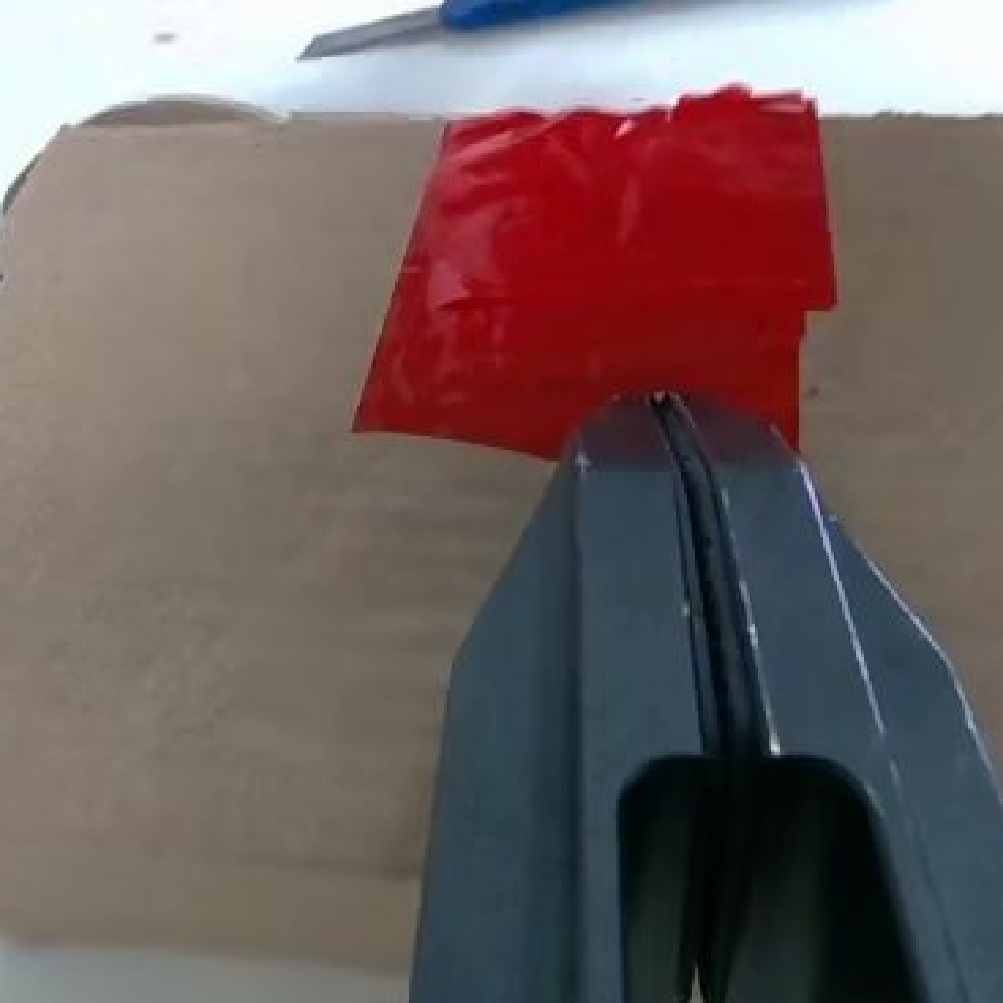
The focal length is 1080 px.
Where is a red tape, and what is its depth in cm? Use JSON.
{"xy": [611, 265], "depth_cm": 11.8}
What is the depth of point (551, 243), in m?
0.121
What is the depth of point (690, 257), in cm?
11.8
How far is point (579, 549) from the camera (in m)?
0.068
